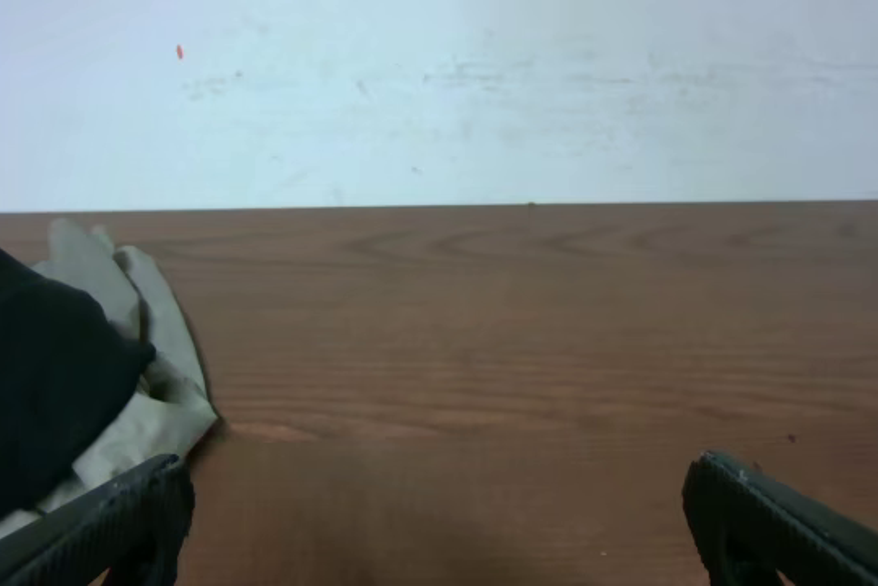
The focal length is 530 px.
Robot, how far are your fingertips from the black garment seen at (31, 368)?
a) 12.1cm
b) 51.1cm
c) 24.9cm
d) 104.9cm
c
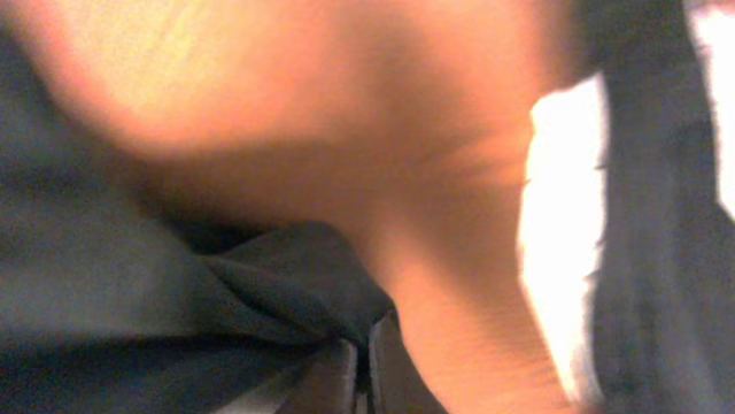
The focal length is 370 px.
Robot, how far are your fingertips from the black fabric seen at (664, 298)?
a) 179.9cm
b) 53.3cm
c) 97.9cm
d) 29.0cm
d
